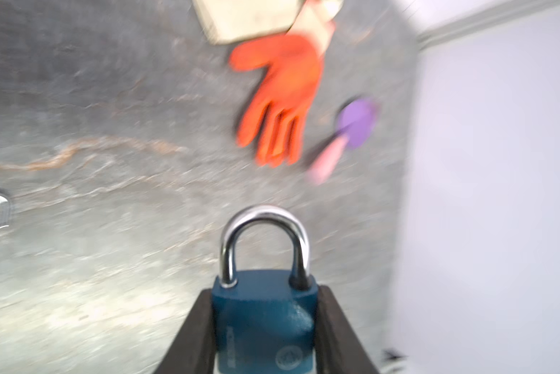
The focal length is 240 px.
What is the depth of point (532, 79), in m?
0.45
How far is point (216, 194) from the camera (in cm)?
27.4
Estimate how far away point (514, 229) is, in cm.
43.5
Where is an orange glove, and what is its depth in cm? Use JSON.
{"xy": [285, 52], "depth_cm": 30.6}
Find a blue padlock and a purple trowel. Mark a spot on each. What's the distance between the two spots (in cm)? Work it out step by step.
Blue padlock: pixel (266, 304), depth: about 7.8 cm
Purple trowel: pixel (356, 118), depth: about 41.2 cm
Offset across the image: about 20.1 cm
Depth offset = 41.2 - 7.8 = 33.4 cm
Total distance = sqrt(offset across the image^2 + depth offset^2) = sqrt(20.1^2 + 33.4^2) = 39.0 cm
